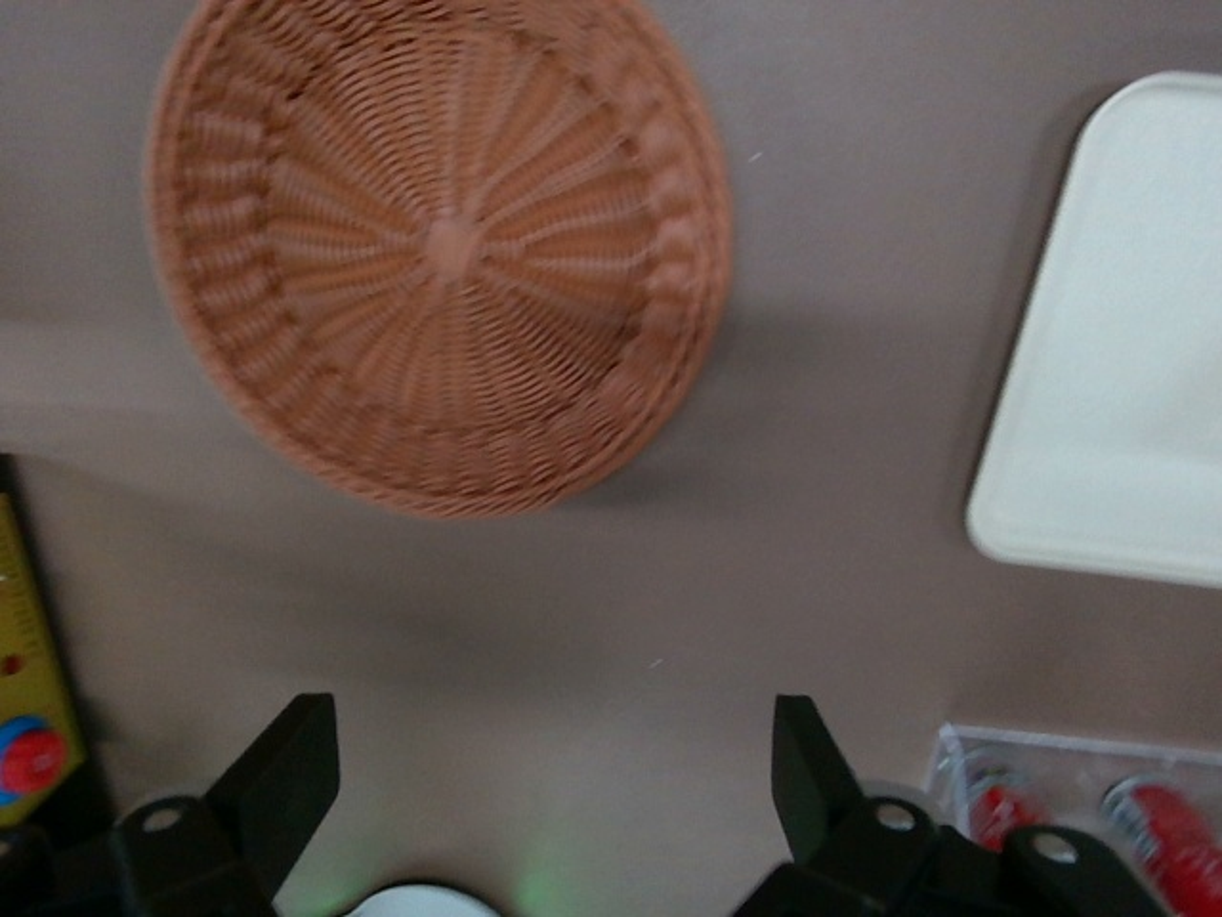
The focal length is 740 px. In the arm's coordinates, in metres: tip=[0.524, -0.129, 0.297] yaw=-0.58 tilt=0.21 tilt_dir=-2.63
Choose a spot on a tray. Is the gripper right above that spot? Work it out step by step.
Tray: at (1125, 381)
Going straight down, the gripper lands at: (634, 409)
Offset right in the picture ≈ 0.272 m
Offset up in the picture ≈ 0.006 m
Picture right, in the arm's axes = (cos(yaw), sin(yaw)) = (cos(-0.58), sin(-0.58)) = (0.836, -0.548)
Picture up, in the arm's axes = (-sin(yaw), cos(yaw)) = (0.548, 0.836)
Move = offset right × picture right + offset up × picture up = 0.272 × (0.836, -0.548) + 0.006 × (0.548, 0.836) = (0.231, -0.144) m
Goal = tip + move = (0.524, -0.129) + (0.231, -0.144) = (0.755, -0.273) m
Distance to move = √(0.231² + (-0.144)²) = 0.272 m
Lined up (within 0.02 m)? 0.272 ≥ 0.02, so no
